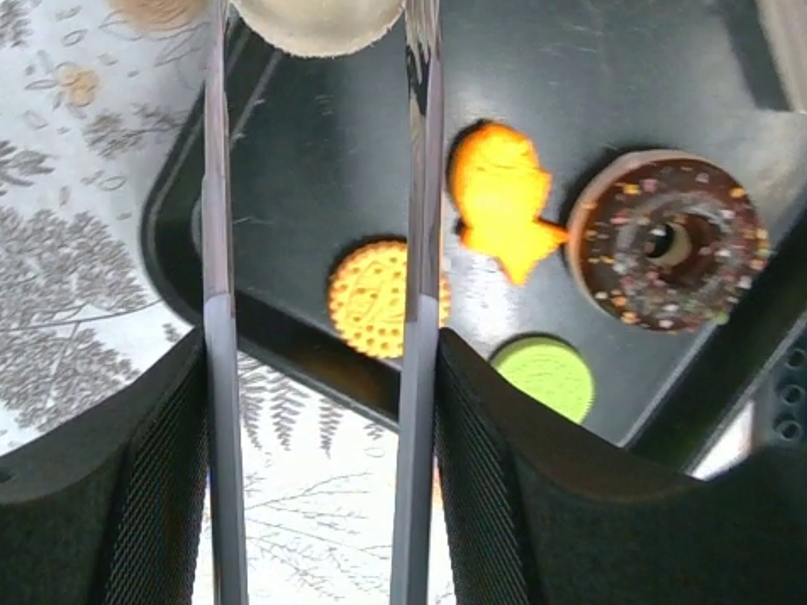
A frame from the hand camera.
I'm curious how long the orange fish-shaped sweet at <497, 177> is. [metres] 0.063 metres
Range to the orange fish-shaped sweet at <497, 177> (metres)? 0.268 metres
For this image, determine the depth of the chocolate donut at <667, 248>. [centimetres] 27.8 centimetres
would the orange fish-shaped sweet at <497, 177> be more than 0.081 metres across no
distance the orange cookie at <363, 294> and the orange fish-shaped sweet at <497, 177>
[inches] 2.7 inches
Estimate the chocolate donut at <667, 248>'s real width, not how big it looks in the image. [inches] 2.6 inches
